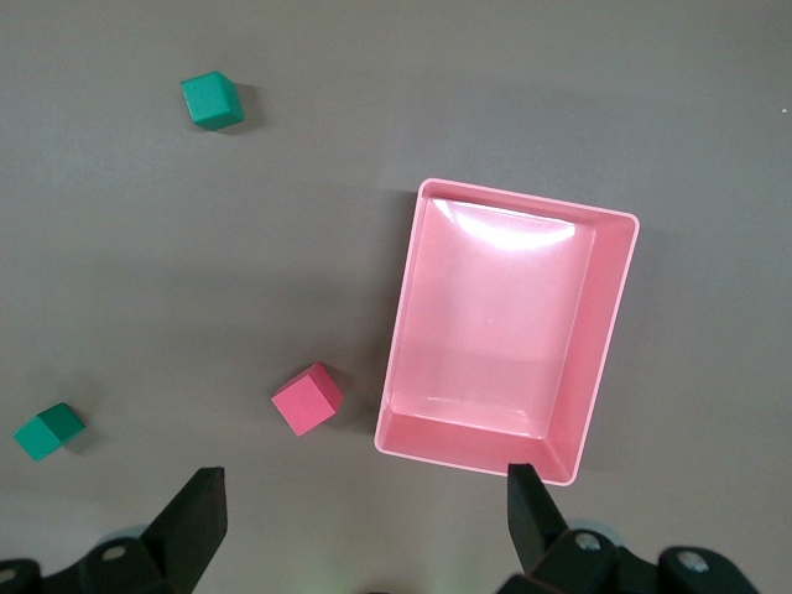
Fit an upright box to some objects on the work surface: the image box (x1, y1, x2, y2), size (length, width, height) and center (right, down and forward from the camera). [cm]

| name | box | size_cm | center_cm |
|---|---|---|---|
| green cube | [181, 72, 245, 130] | [5.3, 5.3, 4.8] | [-22.0, -23.8, 58.7] |
| pink cube | [272, 363, 343, 436] | [6.9, 6.5, 6.0] | [-11.1, 12.7, 63.0] |

